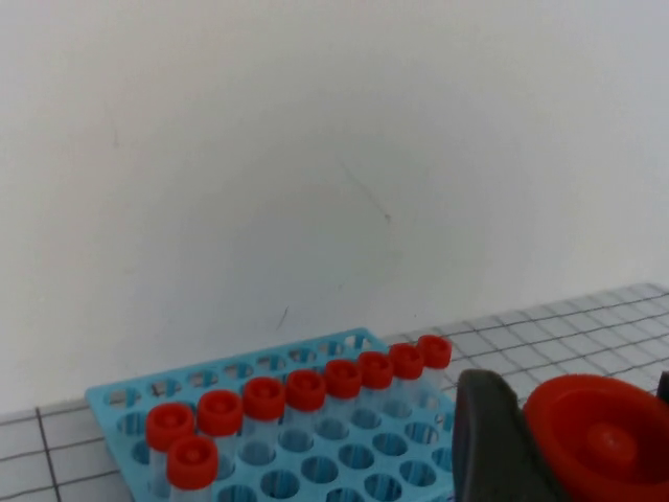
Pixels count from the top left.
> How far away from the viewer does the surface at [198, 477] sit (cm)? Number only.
35.8
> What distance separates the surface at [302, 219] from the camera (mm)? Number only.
585
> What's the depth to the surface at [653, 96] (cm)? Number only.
75.0
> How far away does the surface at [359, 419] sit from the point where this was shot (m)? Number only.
0.491
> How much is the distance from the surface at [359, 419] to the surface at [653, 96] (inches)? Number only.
21.2
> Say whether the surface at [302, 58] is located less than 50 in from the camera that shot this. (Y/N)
Y
